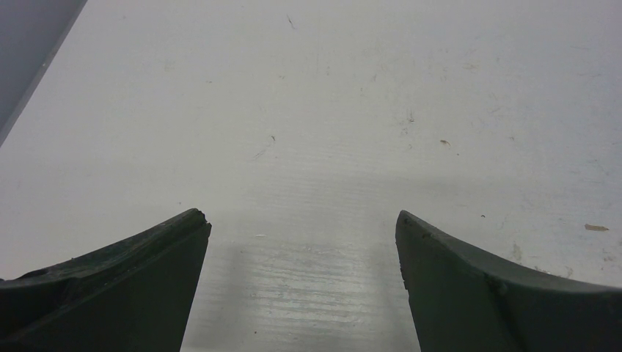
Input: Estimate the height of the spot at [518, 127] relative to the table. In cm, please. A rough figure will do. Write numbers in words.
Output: Zero centimetres.
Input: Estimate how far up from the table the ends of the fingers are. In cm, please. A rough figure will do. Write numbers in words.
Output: Four centimetres.
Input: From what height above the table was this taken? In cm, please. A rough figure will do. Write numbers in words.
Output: Eighteen centimetres.
